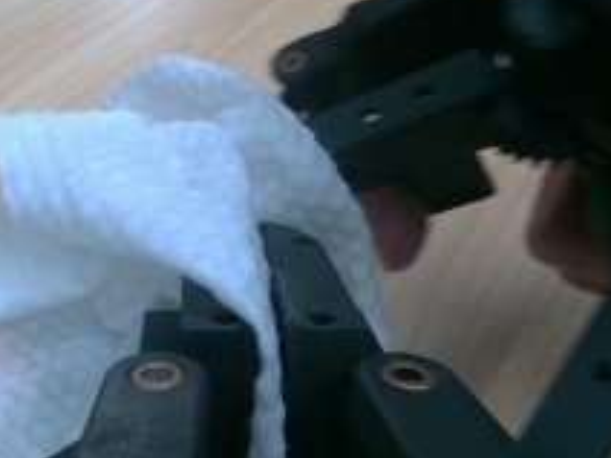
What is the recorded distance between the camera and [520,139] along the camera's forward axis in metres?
0.122

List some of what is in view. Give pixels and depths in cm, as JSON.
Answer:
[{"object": "white wipe", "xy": [110, 229], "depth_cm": 8.7}]

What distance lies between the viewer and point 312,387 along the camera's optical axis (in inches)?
3.02

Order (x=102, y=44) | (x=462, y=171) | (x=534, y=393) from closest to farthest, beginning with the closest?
(x=462, y=171) < (x=534, y=393) < (x=102, y=44)

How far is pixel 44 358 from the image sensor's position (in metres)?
0.105

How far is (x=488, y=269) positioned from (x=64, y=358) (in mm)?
178

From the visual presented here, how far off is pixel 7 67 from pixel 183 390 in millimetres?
293

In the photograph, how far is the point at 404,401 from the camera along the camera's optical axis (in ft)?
0.217

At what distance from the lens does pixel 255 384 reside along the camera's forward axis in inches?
3.05

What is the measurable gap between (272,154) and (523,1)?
0.166 ft

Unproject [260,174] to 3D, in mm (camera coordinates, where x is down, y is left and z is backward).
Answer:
(-8, 7, -97)

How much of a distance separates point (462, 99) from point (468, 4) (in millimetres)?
20

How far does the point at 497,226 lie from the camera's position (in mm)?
259

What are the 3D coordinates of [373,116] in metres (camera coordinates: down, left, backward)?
(-0.022, -0.012, -0.126)

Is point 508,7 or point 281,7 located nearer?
point 508,7

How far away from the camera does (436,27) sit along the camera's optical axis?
127 millimetres

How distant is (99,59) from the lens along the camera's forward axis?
1.019ft

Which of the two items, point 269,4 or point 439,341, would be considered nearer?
point 439,341
